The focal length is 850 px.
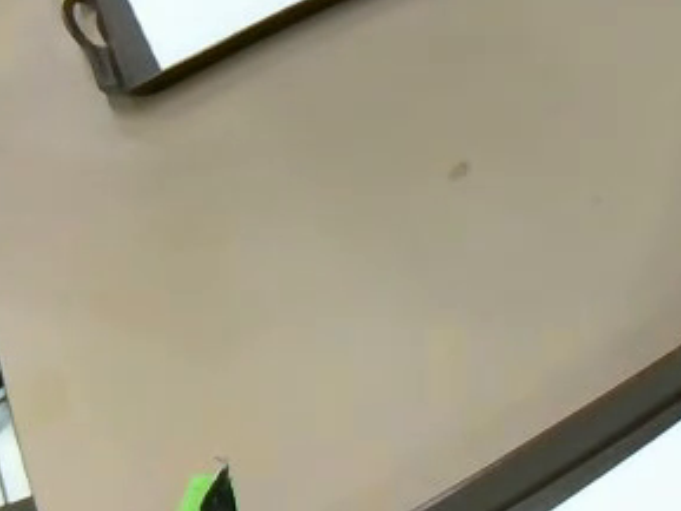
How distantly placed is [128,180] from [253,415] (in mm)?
243

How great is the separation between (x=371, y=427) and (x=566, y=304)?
138 millimetres

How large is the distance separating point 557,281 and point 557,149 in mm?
106

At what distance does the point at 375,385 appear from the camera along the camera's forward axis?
0.506 metres

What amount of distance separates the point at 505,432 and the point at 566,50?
12.15 inches

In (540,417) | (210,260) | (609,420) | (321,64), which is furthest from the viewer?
(321,64)

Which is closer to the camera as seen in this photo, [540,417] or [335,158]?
[540,417]

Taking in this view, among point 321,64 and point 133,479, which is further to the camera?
point 321,64

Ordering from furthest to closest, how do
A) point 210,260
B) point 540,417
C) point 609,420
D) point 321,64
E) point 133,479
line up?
1. point 321,64
2. point 210,260
3. point 133,479
4. point 540,417
5. point 609,420

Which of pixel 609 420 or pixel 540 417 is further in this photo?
pixel 540 417

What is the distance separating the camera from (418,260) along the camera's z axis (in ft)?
1.796

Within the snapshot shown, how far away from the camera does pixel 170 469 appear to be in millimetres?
510

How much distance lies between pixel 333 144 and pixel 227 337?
0.167m

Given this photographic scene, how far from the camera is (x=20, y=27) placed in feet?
2.771

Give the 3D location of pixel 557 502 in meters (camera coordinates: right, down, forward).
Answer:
(0.113, 0.133, 0.429)

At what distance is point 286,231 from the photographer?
0.590 meters

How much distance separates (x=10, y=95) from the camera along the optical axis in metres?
0.777

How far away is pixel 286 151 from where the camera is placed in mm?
632

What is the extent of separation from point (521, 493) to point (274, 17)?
44.1cm

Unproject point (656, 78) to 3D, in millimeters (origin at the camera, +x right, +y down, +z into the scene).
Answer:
(228, -130, 579)

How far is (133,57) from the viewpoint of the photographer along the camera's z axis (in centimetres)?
74.5

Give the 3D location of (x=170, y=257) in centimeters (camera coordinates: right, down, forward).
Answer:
(-12.2, 0.2, 60.5)

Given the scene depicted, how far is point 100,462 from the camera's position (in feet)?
1.730
